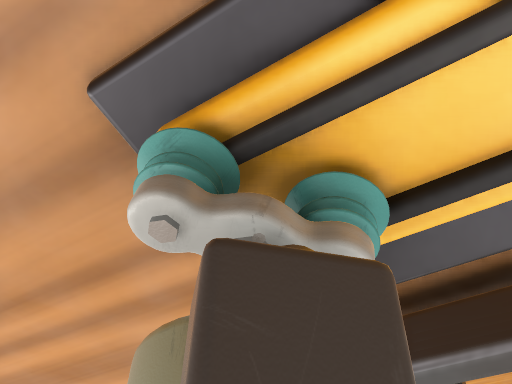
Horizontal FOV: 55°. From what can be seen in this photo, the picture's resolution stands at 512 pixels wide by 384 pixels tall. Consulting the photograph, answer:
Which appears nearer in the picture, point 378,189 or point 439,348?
point 378,189

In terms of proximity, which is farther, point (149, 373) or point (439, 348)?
point (439, 348)

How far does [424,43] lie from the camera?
12.3cm

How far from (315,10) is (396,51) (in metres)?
0.027

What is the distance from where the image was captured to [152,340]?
0.320 feet

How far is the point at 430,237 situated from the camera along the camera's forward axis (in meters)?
0.180

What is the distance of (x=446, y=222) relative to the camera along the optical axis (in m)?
0.175

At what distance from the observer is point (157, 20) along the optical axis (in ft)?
0.501

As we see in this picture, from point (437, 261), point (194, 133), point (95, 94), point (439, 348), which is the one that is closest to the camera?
point (194, 133)

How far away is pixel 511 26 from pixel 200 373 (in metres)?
0.106

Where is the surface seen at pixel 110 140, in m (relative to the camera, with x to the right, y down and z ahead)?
(-0.056, -0.020, 0.189)

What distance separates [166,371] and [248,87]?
0.277 feet

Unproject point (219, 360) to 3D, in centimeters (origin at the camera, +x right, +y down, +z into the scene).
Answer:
(-0.5, 2.2, 6.3)

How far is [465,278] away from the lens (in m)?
0.250

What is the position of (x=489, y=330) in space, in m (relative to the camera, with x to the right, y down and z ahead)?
(0.104, 0.062, 0.218)

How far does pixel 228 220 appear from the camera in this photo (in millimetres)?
129

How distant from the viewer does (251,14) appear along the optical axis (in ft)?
0.464

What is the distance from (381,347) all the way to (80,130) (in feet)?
0.495

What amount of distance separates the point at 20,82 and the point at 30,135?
24mm

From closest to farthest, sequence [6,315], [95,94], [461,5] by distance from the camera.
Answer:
[461,5] → [95,94] → [6,315]

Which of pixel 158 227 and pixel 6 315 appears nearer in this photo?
pixel 158 227

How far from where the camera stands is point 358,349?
0.068m

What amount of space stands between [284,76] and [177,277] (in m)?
0.149
